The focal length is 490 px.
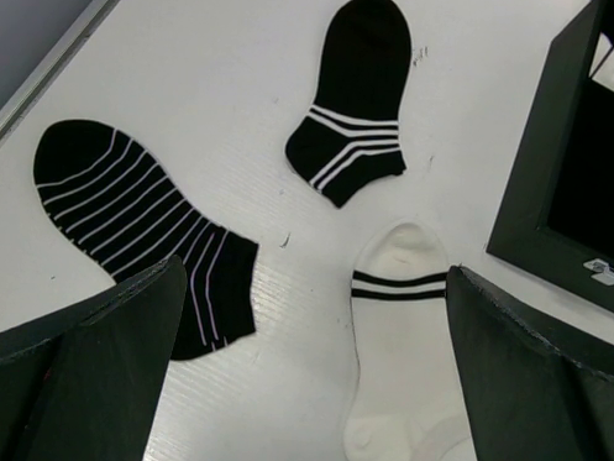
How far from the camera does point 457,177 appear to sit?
0.41 m

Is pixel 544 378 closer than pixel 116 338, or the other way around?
pixel 544 378

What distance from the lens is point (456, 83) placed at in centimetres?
43.6

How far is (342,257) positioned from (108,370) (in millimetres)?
285

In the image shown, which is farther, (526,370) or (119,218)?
(119,218)

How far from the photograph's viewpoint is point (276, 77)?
0.41 meters

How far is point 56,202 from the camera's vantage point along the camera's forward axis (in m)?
0.36

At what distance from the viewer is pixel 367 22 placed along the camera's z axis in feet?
1.39

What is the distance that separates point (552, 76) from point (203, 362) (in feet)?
1.26

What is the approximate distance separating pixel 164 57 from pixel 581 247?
355 millimetres

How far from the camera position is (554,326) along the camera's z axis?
0.305 ft

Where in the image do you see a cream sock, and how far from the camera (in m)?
(399,368), 0.360 m

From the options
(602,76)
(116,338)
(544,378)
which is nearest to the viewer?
(544,378)

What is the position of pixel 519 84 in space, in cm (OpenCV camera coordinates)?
(20.3, -13.9, 44.5)

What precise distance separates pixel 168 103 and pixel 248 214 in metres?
0.11

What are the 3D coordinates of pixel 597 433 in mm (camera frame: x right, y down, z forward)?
(39, 28, 64)

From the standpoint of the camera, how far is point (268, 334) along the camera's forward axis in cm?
35.8

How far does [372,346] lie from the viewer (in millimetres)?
362
